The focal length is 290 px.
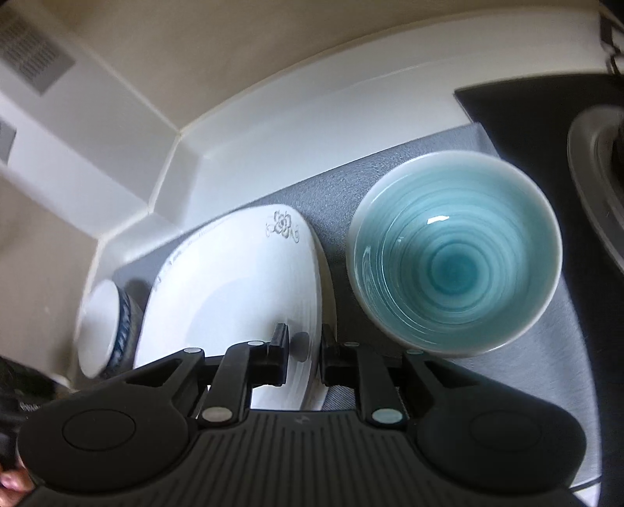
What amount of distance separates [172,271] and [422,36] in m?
0.381

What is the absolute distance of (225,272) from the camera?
0.224 m

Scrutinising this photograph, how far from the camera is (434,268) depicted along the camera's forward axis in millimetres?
177

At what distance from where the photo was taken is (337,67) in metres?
0.293

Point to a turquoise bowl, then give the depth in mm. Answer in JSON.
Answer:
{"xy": [452, 254], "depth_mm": 174}

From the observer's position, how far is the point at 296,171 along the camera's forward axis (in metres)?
0.288

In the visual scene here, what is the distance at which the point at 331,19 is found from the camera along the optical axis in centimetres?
24.5

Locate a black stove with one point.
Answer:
[593, 164]

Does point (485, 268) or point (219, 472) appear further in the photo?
point (485, 268)

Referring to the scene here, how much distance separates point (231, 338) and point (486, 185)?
19.9 cm

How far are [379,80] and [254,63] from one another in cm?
15.4

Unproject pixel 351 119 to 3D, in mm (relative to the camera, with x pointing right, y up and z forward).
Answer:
(47, 154, 285)

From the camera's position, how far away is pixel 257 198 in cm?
30.0

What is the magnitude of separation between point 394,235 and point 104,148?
324 mm

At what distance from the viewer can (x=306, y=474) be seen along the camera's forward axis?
0.040m

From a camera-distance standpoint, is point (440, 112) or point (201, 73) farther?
point (201, 73)

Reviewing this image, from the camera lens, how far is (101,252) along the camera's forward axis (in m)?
0.360

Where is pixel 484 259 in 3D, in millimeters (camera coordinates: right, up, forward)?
(113, 2, 163)

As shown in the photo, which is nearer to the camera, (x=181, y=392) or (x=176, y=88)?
(x=181, y=392)

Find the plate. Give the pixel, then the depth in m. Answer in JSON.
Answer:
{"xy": [242, 281], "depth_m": 0.213}
